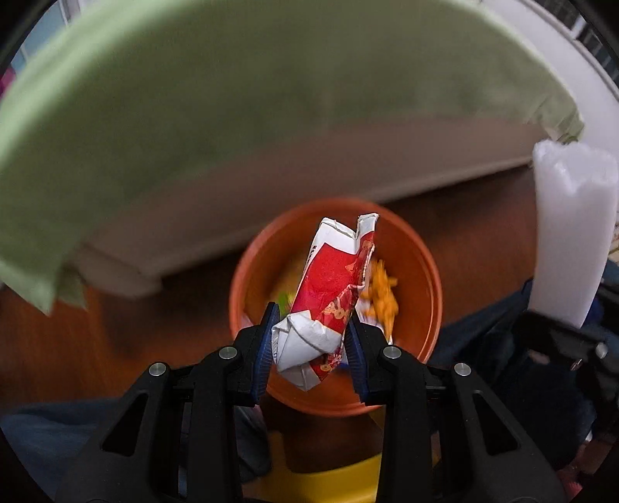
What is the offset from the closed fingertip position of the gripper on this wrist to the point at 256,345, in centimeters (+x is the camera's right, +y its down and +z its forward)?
(-2.0, -0.1, -5.0)

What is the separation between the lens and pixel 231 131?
0.412ft

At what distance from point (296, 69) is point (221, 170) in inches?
3.56

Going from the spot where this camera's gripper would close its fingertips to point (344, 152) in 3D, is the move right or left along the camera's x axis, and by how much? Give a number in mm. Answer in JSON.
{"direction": "right", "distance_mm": 30}

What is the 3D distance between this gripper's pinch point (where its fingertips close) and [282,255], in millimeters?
122

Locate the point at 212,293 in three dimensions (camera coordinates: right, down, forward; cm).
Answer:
(-19.6, 8.0, 43.6)

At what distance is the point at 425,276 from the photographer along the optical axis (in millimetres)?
235

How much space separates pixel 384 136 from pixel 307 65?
11.8cm

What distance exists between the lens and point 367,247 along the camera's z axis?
0.112 metres

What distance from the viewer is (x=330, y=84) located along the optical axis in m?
0.117

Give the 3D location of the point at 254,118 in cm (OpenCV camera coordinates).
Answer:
(-3.5, -8.0, 12.3)

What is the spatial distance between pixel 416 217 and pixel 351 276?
517 millimetres

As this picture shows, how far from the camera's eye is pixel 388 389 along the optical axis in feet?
0.200

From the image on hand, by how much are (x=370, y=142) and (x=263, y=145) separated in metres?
0.103

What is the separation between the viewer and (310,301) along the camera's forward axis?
3.74 inches

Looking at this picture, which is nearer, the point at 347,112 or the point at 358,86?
the point at 358,86

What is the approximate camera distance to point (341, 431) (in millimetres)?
404

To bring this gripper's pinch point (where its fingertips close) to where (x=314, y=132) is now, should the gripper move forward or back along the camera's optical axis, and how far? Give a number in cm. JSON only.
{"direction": "forward", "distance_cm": 2.8}

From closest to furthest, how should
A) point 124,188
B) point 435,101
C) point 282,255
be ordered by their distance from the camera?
point 124,188, point 435,101, point 282,255

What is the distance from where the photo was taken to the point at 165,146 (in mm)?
110

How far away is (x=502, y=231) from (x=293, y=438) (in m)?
0.827

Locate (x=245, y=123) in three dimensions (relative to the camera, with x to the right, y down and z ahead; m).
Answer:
(-0.040, -0.077, 0.124)

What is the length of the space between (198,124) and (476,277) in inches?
26.18

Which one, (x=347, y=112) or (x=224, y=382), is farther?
(x=347, y=112)

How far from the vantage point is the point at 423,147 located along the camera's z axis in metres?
0.240

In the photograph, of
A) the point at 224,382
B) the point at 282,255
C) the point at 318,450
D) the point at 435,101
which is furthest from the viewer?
the point at 318,450

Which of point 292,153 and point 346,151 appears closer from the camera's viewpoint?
point 292,153
